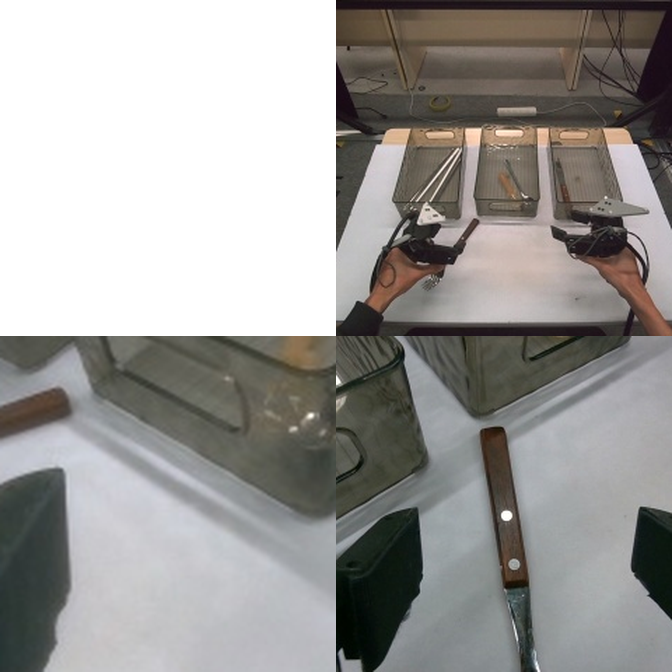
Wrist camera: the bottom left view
Input: farther from camera: the point at column 183, row 345 than the point at column 119, row 408? Write 1 for yes and 0 for no.
Output: 0
Input: The point at column 84, row 552 closer than 20 centimetres to the lens? Write 1 for yes and 0 for no.
Output: 0
Input: Tell me the distance from the camera to the point at column 230, row 480.
Output: About 26.3 centimetres.
Input: I want to know how far the point at column 317, row 593 is from the camera.
Output: About 22.2 centimetres.
Input: Depth of the point at column 265, row 519 from the viewer?
Output: About 24.7 centimetres.
